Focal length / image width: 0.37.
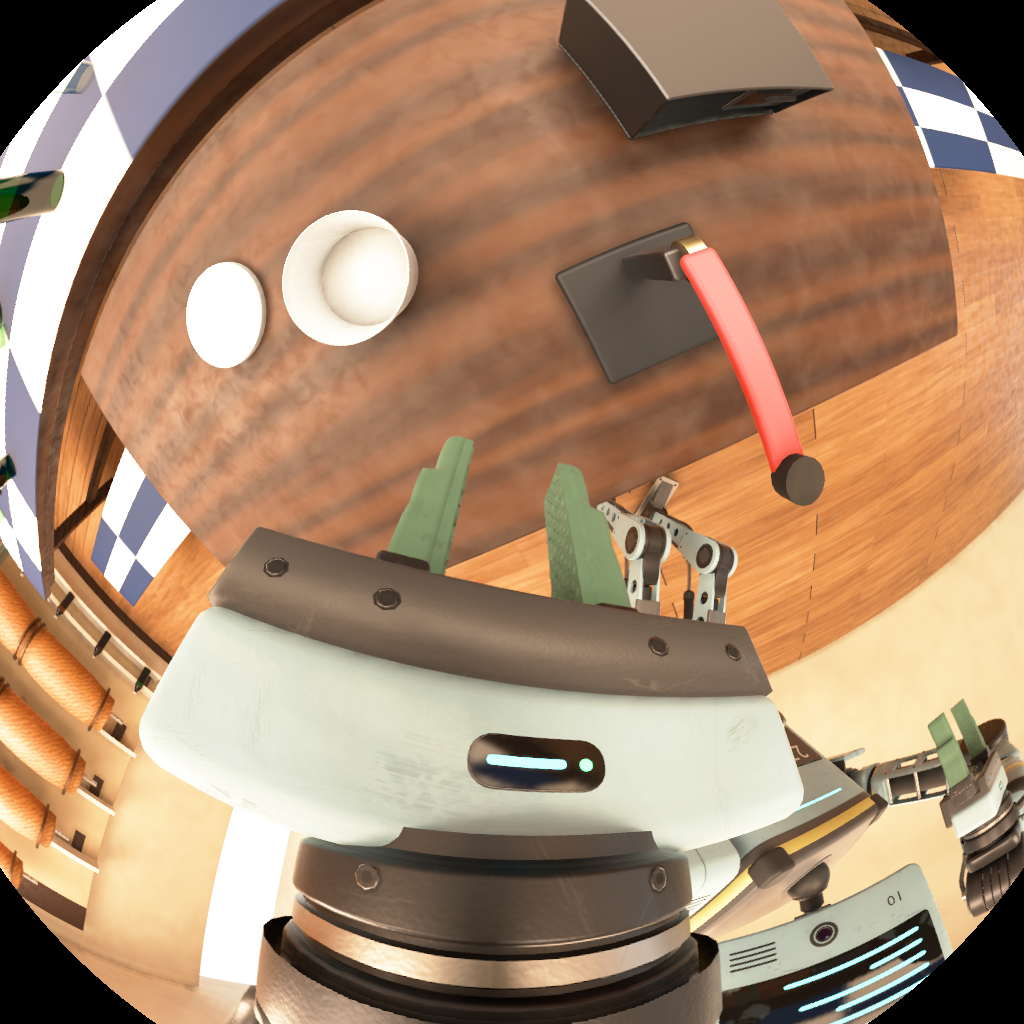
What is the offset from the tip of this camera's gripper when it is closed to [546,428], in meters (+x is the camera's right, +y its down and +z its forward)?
(0.034, -0.063, 0.199)

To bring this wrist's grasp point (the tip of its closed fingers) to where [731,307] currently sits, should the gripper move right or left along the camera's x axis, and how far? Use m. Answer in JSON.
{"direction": "right", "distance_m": 0.111}

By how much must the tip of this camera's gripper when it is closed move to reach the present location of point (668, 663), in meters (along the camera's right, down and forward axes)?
(0.030, 0.045, -0.090)

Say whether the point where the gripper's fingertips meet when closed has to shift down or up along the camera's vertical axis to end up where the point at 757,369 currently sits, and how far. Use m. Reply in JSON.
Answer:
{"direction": "up", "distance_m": 0.056}

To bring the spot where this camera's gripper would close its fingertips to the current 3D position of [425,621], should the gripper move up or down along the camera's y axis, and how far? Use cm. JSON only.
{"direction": "down", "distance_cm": 3.4}

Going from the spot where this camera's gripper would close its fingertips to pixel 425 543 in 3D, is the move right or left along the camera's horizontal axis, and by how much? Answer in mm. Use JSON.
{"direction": "left", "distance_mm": 20}

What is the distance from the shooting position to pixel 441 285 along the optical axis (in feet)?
0.900

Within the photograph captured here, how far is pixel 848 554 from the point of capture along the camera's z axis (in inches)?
58.60

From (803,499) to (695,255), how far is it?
13.6 centimetres

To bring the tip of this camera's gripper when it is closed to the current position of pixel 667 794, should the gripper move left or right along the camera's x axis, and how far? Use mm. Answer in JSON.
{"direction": "right", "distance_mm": 23}

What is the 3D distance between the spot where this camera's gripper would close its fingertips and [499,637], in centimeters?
10.0

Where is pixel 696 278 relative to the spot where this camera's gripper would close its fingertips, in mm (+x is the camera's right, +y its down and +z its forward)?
(93, -101, -5)

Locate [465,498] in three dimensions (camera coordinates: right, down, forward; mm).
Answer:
(-50, -14, 399)

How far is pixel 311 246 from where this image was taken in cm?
22.1

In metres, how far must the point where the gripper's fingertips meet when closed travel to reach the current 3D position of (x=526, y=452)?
0.219

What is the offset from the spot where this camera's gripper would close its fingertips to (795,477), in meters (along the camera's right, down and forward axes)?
(0.143, -0.001, -0.001)

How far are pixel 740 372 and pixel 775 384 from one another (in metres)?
0.021

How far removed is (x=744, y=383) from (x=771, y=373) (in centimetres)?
1.7

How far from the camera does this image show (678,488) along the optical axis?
1288 mm

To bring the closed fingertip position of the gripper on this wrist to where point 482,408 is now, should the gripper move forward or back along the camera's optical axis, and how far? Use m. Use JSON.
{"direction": "forward", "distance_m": 0.189}
